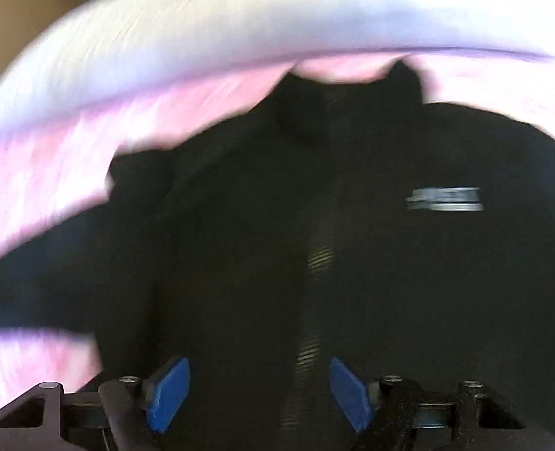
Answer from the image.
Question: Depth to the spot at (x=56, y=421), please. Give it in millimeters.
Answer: The spot at (x=56, y=421) sits about 60 mm away.

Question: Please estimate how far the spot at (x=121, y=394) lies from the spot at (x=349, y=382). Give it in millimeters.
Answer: 65 mm or so.

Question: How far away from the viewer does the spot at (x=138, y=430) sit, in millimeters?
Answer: It's 62 mm away.

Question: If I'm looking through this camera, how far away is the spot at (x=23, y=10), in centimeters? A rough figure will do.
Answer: Roughly 116 cm.

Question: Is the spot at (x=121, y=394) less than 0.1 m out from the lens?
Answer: yep

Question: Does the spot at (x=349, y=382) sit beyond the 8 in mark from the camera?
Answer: nope

